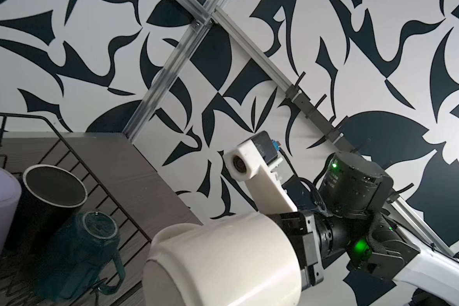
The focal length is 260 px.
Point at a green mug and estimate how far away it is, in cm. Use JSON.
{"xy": [81, 248], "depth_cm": 33.1}
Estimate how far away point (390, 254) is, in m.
0.317
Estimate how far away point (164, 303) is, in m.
0.154
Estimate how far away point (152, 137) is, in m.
0.911
